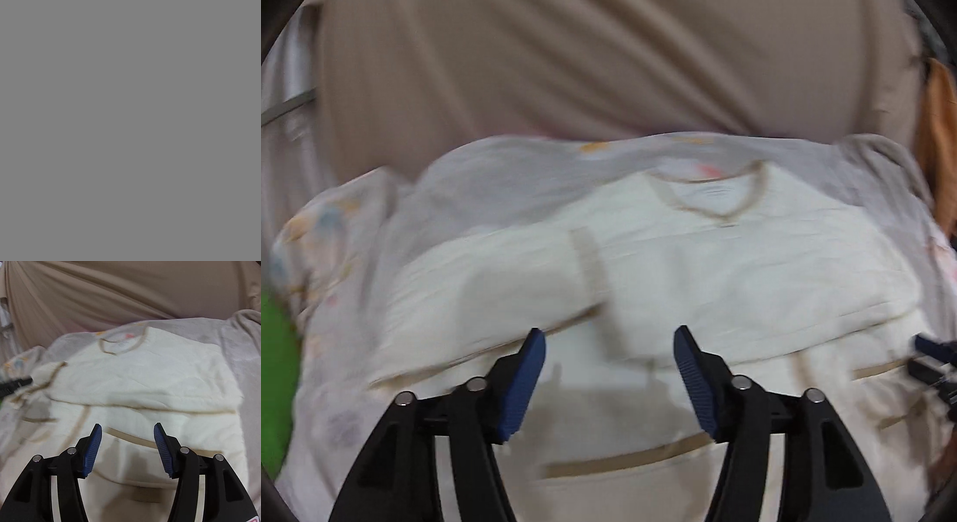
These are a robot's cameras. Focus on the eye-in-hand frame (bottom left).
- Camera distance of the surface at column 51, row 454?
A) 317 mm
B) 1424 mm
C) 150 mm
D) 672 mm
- C
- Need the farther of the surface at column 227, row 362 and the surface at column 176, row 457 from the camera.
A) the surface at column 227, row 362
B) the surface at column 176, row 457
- A
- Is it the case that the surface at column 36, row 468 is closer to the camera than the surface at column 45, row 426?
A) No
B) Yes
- B
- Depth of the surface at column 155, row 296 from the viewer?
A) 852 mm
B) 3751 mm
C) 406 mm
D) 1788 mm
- C
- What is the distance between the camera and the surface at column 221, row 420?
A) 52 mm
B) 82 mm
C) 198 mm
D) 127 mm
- D
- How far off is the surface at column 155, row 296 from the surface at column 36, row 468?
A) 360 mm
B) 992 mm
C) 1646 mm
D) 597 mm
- D
